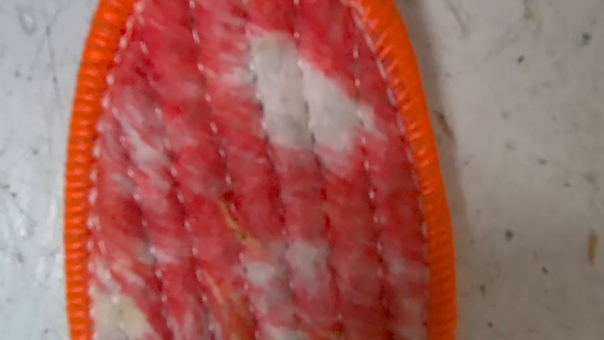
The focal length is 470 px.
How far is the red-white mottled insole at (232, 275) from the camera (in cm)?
8.8
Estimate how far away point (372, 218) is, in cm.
8.3
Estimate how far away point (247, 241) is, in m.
0.085
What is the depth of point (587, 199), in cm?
8.8
